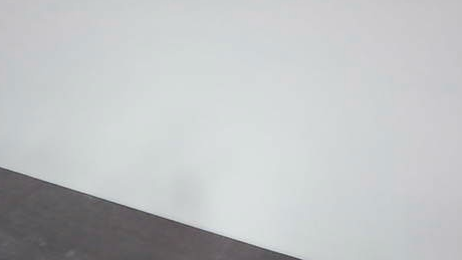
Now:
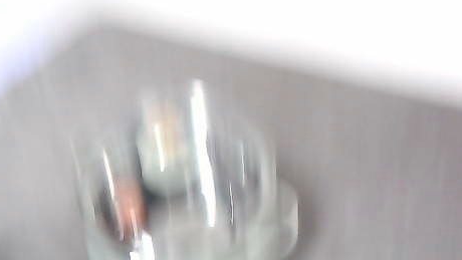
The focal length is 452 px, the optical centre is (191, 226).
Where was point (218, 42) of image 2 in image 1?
[92, 187]
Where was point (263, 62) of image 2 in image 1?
[134, 209]
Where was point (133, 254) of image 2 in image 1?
out of view
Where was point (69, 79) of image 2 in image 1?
out of view
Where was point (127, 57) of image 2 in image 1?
out of view
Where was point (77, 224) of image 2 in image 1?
out of view
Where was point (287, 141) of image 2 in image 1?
out of view
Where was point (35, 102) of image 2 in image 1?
out of view
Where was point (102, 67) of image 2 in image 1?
out of view
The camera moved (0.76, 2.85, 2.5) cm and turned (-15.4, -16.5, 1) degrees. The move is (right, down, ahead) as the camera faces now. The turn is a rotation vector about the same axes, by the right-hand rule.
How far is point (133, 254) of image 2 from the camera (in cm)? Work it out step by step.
In image 1: out of view, so can't triangulate
Depth ~ 48.1 cm
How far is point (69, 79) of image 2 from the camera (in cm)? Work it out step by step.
In image 1: out of view, so can't triangulate
Depth ~ 94.0 cm
